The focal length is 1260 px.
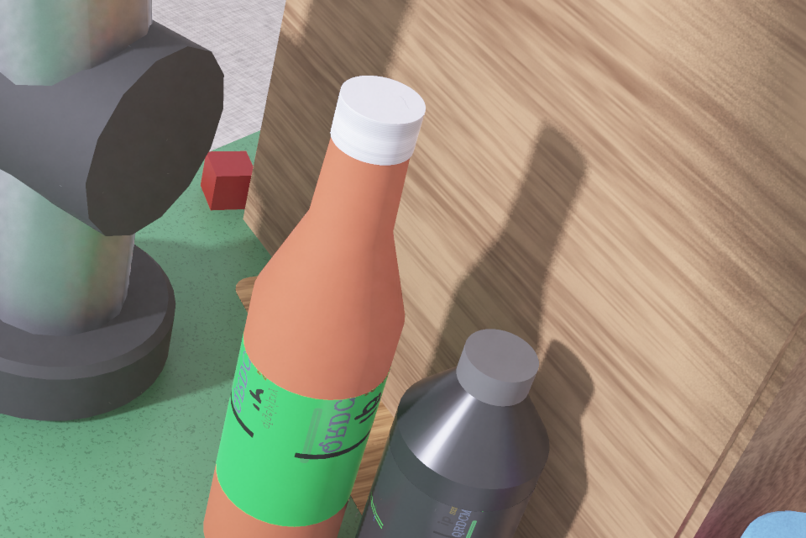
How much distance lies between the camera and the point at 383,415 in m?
0.644

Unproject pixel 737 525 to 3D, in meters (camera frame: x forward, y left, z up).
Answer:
(0.505, -0.134, -0.103)

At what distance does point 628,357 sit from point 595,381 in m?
0.024

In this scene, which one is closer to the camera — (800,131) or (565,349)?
(800,131)

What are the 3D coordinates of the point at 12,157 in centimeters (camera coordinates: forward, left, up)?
(51.5, 16.0, 4.5)

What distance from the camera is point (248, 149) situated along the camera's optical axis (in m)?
0.803

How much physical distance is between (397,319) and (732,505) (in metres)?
0.149

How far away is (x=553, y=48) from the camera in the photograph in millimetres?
495

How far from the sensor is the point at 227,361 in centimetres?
64.9

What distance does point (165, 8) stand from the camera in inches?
92.29

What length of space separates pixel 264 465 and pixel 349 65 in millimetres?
214

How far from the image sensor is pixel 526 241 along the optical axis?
53.1 cm

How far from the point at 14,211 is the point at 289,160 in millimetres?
181

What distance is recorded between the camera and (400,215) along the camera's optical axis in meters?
0.606

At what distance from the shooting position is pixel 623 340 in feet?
1.617

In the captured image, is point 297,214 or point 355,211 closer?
point 355,211

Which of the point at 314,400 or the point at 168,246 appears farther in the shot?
the point at 168,246

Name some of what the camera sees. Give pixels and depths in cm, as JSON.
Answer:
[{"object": "cube", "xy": [227, 179], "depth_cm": 73.3}]
